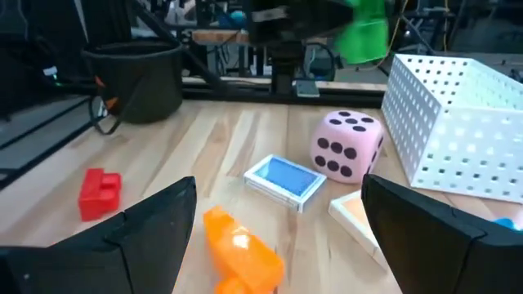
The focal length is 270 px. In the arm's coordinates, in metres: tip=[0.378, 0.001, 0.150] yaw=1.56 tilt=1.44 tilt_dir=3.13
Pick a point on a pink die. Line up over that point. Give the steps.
Pink die: at (347, 138)
Going straight down, the gripper lands: below the picture
Error right in the picture ≈ 0.099 m
Error up in the picture ≈ 0.213 m
Picture right, in the arm's axes = (cos(yaw), sin(yaw)) = (cos(1.56), sin(1.56)) = (0.011, 1.000)
Picture up, in the arm's axes = (-sin(yaw), cos(yaw)) = (-1.000, 0.011)
Move = error right * picture right + error up * picture up = 0.099 * (0.011, 1.000) + 0.213 * (-1.000, 0.011) = (-0.212, 0.101) m
New position = tip + move = (0.378, 0.001) + (-0.212, 0.101) = (0.166, 0.102) m
Length of the move = sqrt((-0.212)^2 + 0.101^2) = 0.235 m
Already lined up (within 0.02 m)? 0.235 >= 0.02, so no
